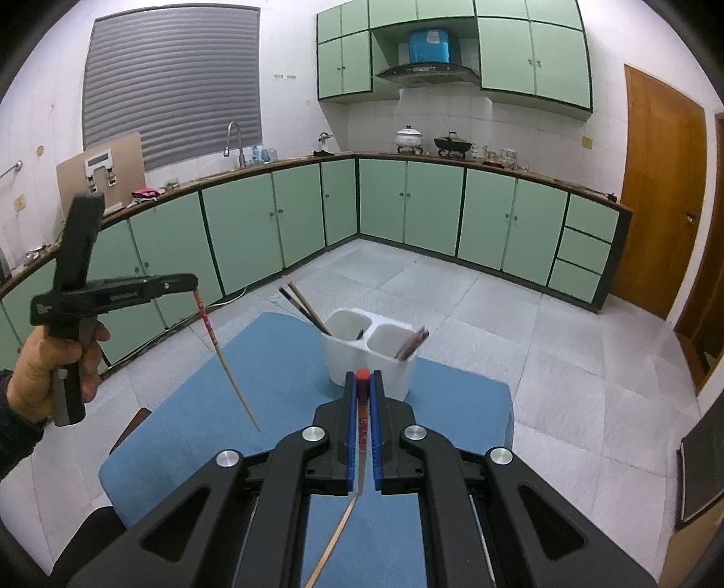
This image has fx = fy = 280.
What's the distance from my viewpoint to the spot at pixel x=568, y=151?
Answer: Approximately 1.454 metres.
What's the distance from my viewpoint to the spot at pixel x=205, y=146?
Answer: Approximately 1.536 metres.
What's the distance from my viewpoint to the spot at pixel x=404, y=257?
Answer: Approximately 2.156 metres.
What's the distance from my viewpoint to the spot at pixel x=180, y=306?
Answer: Approximately 1.369 metres.
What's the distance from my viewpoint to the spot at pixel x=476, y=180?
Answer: Approximately 1.637 metres.
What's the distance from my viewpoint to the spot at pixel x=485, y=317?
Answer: Approximately 1.486 metres.
